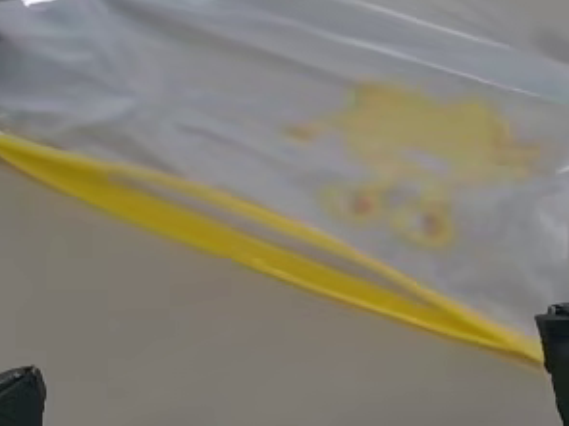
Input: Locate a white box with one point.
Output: not in the image
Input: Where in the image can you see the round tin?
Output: round tin not found
Input: So how far is the spot at pixel (313, 53) from the spot at pixel (267, 164) (cm)?
Output: 7.3
Input: bag visible?
Output: yes
